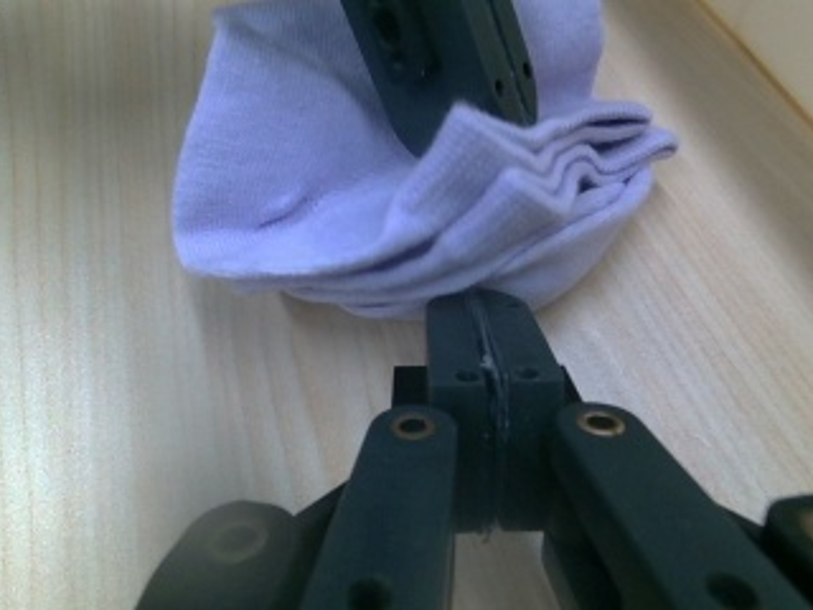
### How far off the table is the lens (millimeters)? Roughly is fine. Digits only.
107

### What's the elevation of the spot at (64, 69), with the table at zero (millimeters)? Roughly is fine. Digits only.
0

